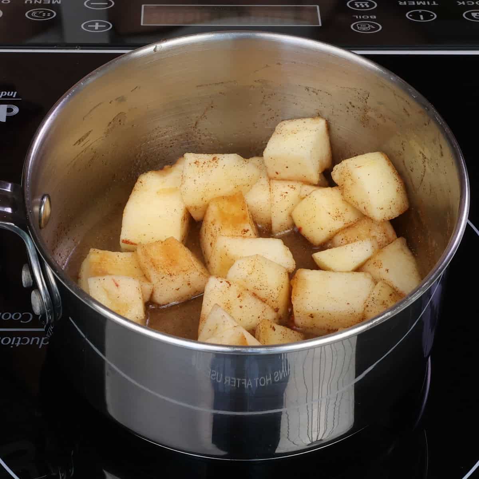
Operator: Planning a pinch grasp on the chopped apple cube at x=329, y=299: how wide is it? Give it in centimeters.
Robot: Best guess: 2.4 cm.
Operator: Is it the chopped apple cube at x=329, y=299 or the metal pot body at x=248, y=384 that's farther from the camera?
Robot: The more distant is the chopped apple cube.
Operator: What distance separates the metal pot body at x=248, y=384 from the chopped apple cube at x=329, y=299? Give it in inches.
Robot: roughly 3.4 in
